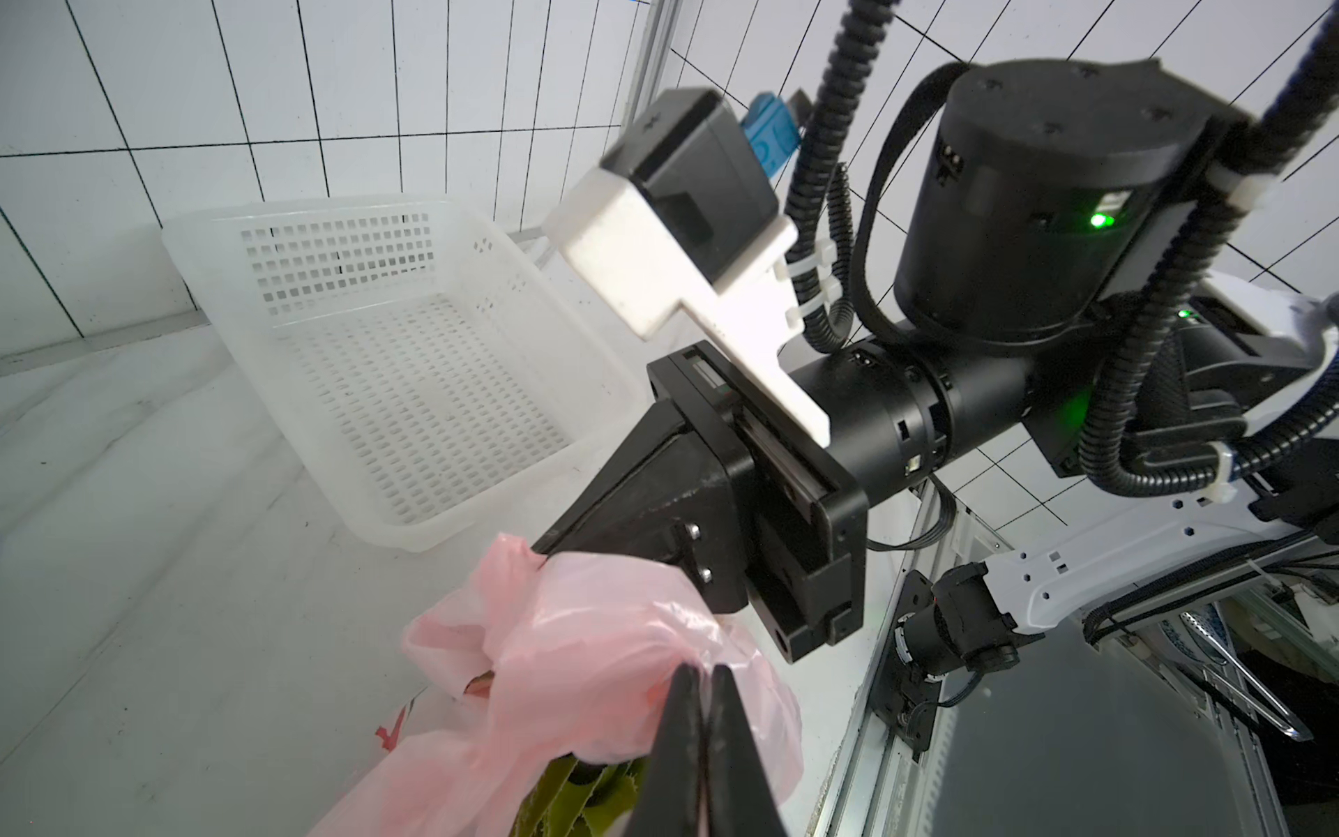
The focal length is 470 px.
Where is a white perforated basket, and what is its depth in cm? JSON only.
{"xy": [439, 388], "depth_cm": 49.2}
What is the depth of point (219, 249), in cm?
39.4
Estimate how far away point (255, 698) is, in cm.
30.7
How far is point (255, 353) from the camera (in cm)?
33.3
